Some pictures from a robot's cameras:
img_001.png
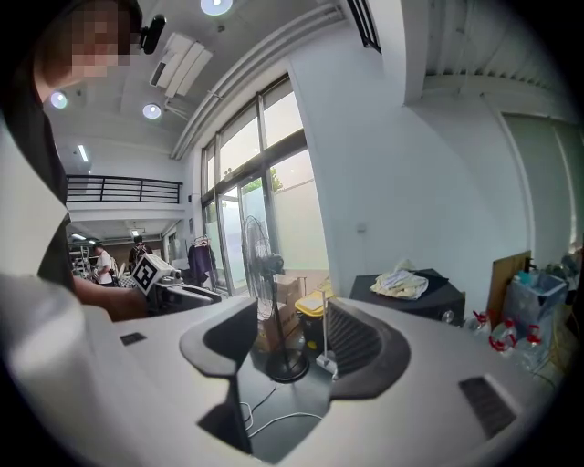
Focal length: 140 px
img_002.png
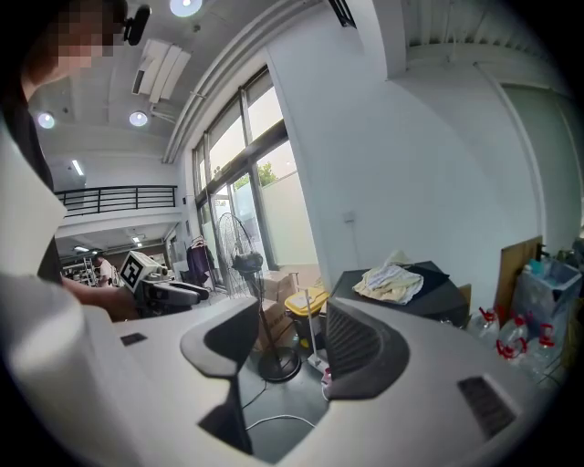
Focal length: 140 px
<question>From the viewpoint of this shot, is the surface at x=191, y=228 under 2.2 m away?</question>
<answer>no</answer>
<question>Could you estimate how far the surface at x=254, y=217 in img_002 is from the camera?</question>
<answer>Approximately 2.31 m.</answer>
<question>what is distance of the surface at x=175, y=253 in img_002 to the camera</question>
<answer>It's about 3.78 m away.</answer>
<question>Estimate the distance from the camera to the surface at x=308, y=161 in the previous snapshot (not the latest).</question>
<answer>1.88 m, roughly.</answer>
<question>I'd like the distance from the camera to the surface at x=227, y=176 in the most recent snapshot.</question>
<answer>Roughly 2.51 m.</answer>
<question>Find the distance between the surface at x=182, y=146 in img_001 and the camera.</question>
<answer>3.33 m or so.</answer>
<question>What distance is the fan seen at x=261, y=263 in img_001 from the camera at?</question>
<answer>1.04 m.</answer>
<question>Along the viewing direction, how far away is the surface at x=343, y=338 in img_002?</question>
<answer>0.08 m or so.</answer>
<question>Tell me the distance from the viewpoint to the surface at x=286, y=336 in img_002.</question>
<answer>I'd say 1.42 m.</answer>
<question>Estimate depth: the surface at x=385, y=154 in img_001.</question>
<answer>I'd estimate 1.06 m.</answer>
